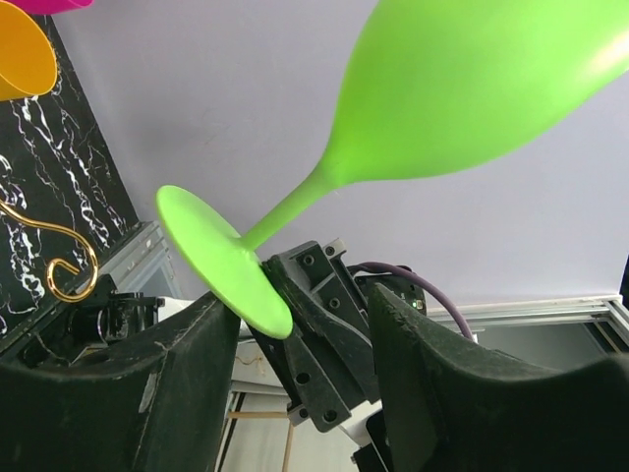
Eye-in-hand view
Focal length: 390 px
State whether the orange cup @ (27, 54) appears left or right of the gripper.
A) left
B) right
A
what depth is the orange cup @ (27, 54) at
A) 707mm
B) 390mm
C) 1281mm
B
